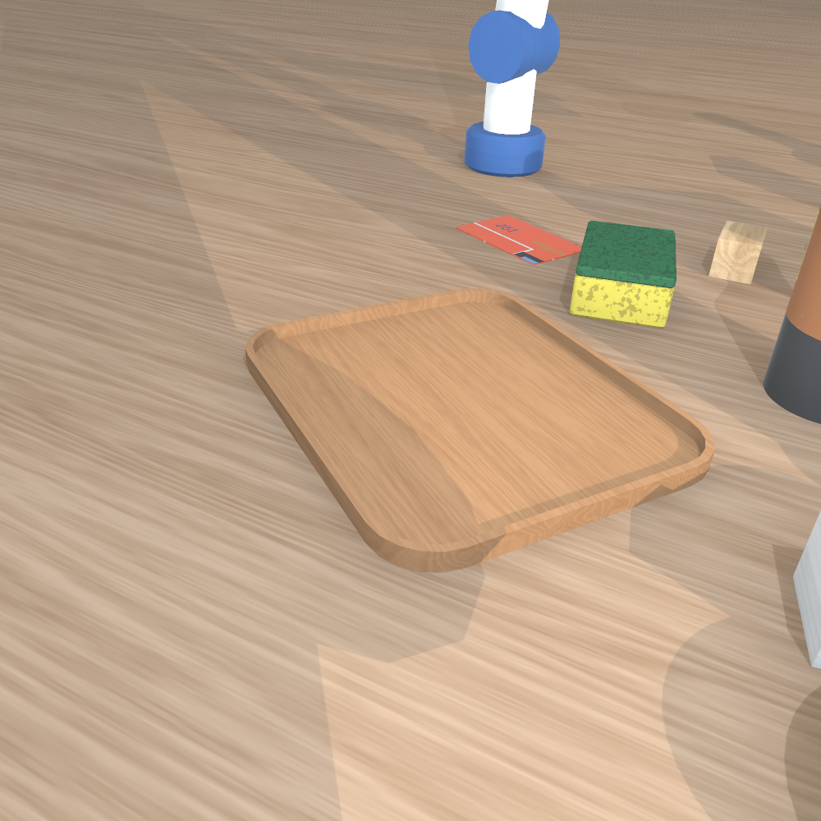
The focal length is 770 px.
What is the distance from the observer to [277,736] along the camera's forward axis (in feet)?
0.711

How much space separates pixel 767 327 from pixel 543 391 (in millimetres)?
168

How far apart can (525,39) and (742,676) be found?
1.813ft

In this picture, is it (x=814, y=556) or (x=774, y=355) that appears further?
(x=774, y=355)

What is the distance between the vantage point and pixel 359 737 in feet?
0.713

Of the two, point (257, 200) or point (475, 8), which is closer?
point (257, 200)

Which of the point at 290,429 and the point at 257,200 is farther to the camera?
the point at 257,200

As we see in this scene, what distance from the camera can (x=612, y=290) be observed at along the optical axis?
1.441 ft

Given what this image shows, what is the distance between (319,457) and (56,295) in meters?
0.242

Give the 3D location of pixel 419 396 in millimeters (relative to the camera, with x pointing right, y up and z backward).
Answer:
(5, 6, -367)

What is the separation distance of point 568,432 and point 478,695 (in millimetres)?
147

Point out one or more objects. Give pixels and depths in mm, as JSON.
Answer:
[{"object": "sponge", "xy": [625, 274], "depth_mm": 433}, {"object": "card", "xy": [520, 239], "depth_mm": 560}]

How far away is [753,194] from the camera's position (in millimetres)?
678

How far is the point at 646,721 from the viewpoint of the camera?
225 mm

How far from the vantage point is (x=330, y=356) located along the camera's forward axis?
39.7cm

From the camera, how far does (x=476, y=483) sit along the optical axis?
1.025ft

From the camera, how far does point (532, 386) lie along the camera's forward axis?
14.93 inches

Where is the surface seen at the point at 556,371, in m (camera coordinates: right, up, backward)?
(0.075, 0.020, -0.392)
